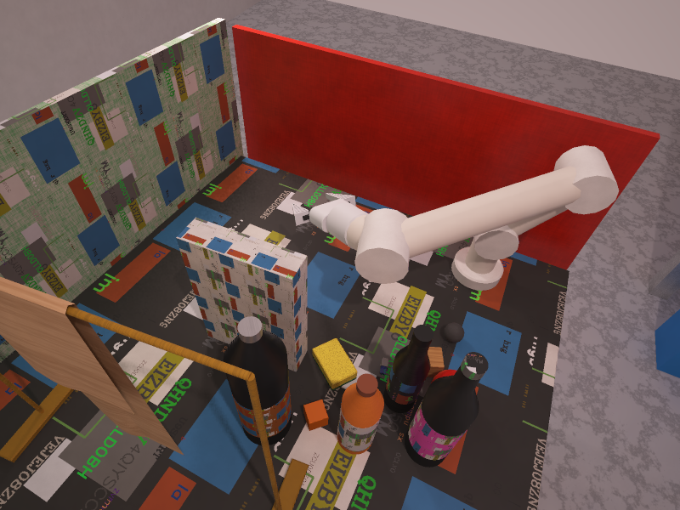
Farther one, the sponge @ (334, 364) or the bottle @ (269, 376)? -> For the sponge @ (334, 364) versus the bottle @ (269, 376), the deeper object is the sponge.
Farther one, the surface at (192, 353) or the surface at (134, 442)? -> For the surface at (192, 353) versus the surface at (134, 442), the deeper object is the surface at (134, 442).
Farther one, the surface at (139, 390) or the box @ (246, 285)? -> For the surface at (139, 390) versus the box @ (246, 285), the deeper object is the surface at (139, 390).
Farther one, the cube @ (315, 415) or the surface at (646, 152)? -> For the cube @ (315, 415) versus the surface at (646, 152), the deeper object is the surface at (646, 152).
